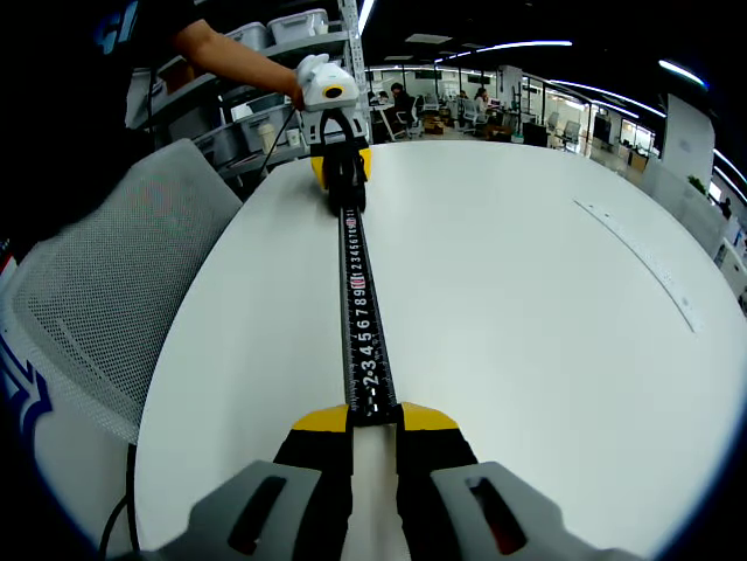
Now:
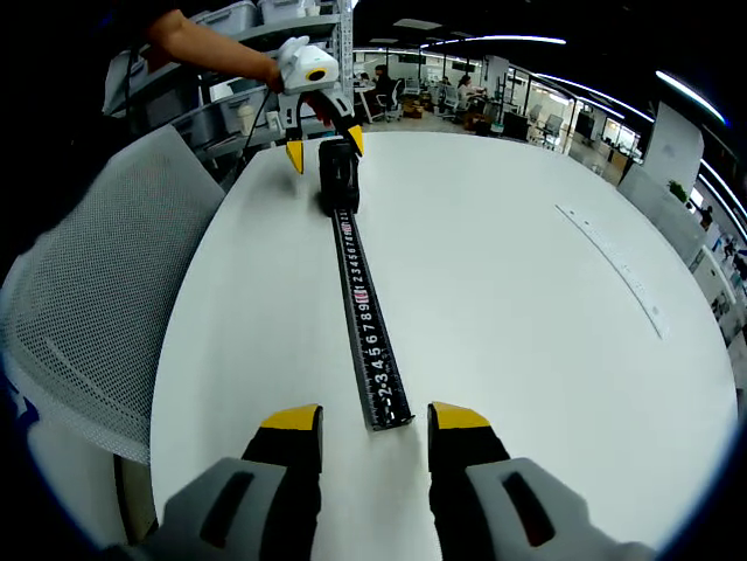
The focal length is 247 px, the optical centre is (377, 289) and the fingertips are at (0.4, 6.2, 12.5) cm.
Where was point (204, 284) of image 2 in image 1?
[214, 286]
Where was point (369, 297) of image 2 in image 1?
[366, 283]
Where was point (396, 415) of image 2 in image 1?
[380, 407]
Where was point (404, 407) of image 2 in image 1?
[391, 398]
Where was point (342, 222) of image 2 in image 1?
[347, 218]
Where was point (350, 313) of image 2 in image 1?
[344, 300]
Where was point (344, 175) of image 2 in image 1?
[348, 172]
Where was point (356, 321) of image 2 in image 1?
[348, 307]
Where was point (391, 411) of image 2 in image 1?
[375, 403]
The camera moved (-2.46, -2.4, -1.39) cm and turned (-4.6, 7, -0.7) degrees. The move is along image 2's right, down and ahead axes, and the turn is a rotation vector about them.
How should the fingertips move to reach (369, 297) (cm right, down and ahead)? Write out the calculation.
In image 1: (366, 283)
Lens distortion: small
Without the rotation = (366, 283) rotated by (4.6, -7, 0.7) degrees = (335, 263)
Disparity in x = 335 - 369 = -34 px
Pixels from centre = 335 - 377 = -42 px
Depth = (focal length * move right - pixels from centre * move ahead) / disparity = (247 * (-2.46) - (-42) * (-1.39)) / (-34) = (-607.62 - 58.38) / (-34) = -666 / (-34) = 19.6 cm
Right of the camera = (x - centre x) * depth / focal length = (369 - 377) * 19.6 / 247 = -0.6 cm
Down from the camera = (y - centre y) * depth / focal length = (297 - 289) * 19.6 / 247 = 0.6 cm
Offset = (right, down, depth) - fingertips = (-0.6, 0.6, 19.6) - (0.4, 6.2, 12.5) = (-1.0, -5.6, 7.1) cm
Would closing now pinch that exact spot? no
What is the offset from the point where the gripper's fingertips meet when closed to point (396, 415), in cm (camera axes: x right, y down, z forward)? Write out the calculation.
In image 1: (380, 407)
Lens distortion: small
Without the rotation = (380, 407) rotated by (4.6, -7, 0.7) degrees = (349, 384)
Disparity in x = 349 - 396 = -47 px
Pixels from centre = 349 - 377 = -28 px
Depth = (focal length * move right - pixels from centre * move ahead) / disparity = (247 * (-2.46) - (-28) * (-1.39)) / (-47) = (-607.62 - 38.92) / (-47) = -646.54 / (-47) = 13.8 cm
Right of the camera: about 1.1 cm
Down from the camera: about 7.8 cm
Offset = (right, down, depth) - fingertips = (1.1, 7.8, 13.8) - (0.4, 6.2, 12.5) = (0.7, 1.6, 1.3) cm
Would closing now pinch that exact spot? maybe
